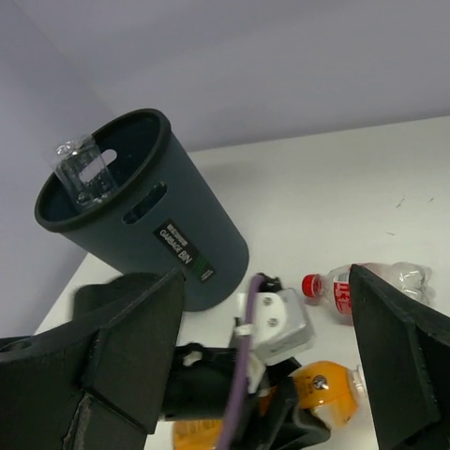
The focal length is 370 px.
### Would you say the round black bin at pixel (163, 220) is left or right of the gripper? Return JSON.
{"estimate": "left"}

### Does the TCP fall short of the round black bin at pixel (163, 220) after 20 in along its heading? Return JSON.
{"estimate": false}

